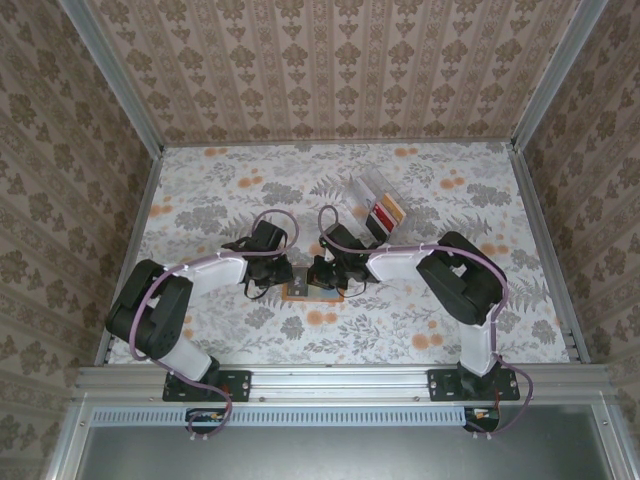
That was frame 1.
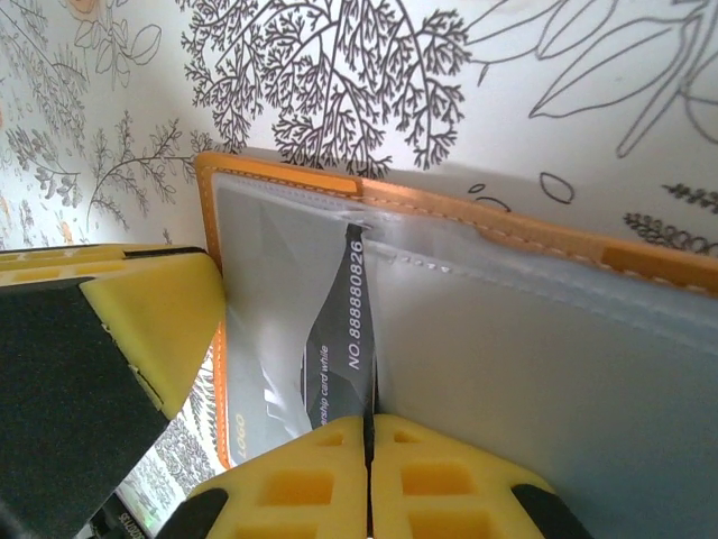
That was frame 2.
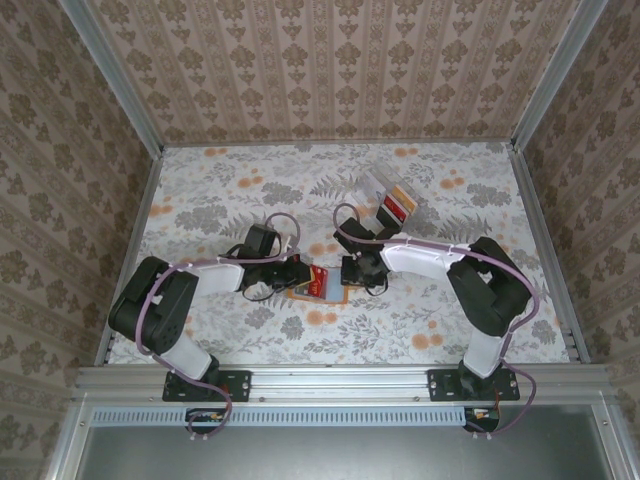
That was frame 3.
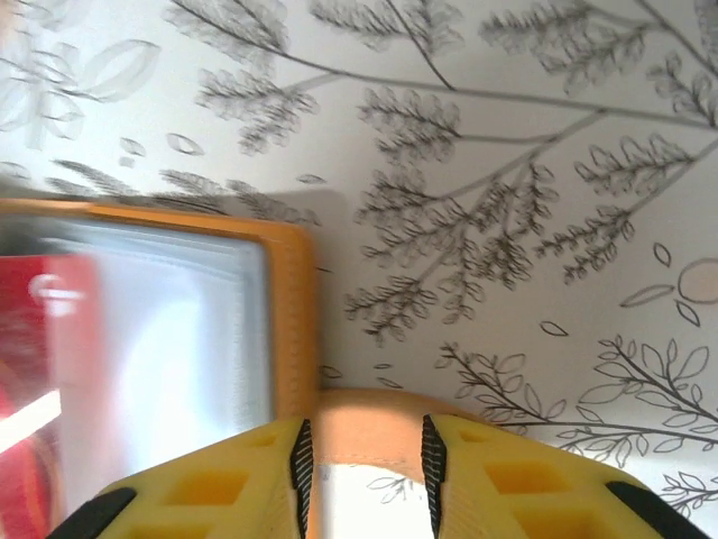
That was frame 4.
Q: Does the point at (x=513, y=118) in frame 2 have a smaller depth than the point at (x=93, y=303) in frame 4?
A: yes
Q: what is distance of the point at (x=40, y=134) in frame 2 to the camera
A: approximately 0.211 meters
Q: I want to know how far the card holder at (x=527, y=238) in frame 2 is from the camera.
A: approximately 0.064 meters
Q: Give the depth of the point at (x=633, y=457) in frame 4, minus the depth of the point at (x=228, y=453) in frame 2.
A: -0.070 meters
